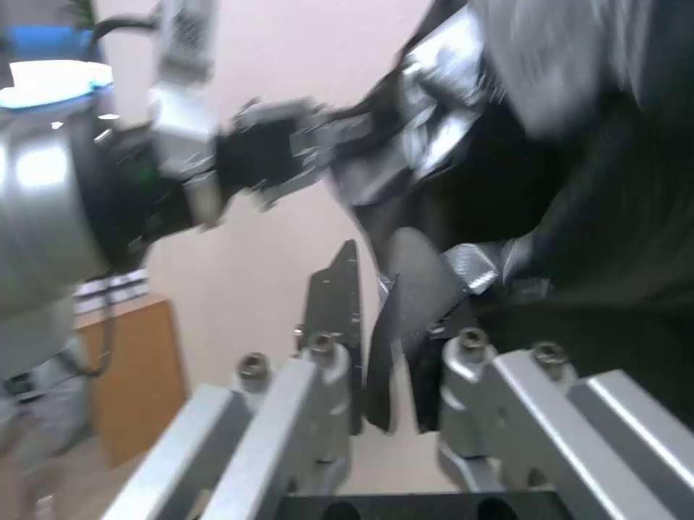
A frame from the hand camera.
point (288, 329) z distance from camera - 0.753 m
